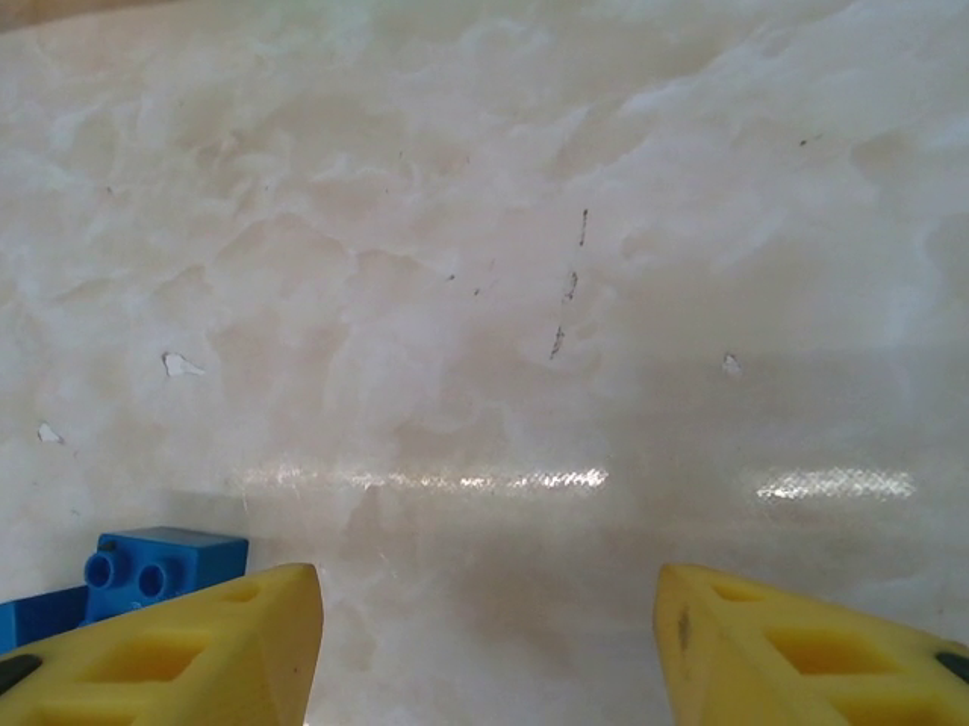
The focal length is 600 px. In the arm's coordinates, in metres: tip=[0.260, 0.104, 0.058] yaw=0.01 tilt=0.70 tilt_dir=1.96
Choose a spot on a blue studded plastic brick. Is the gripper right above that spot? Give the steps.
Blue studded plastic brick: pixel (140, 567)
Where the gripper would land: (549, 558)
Offset right in the image ≈ -0.097 m
Offset up in the image ≈ -0.003 m
Image right, in the arm's axes = (cos(yaw), sin(yaw)) = (cos(0.01), sin(0.01)) = (1.000, 0.010)
Image up, in the arm's axes = (-sin(yaw), cos(yaw)) = (-0.010, 1.000)
Move = offset right * image right + offset up * image up = -0.097 * (1.000, 0.010) + (-0.003) * (-0.010, 1.000) = (-0.097, -0.004) m
New position = tip + move = (0.260, 0.104) + (-0.097, -0.004) = (0.163, 0.100) m
Length of the move = sqrt((-0.097)^2 + (-0.004)^2) = 0.097 m
Lined up (within 0.02 m)? 0.097 >= 0.02, so no
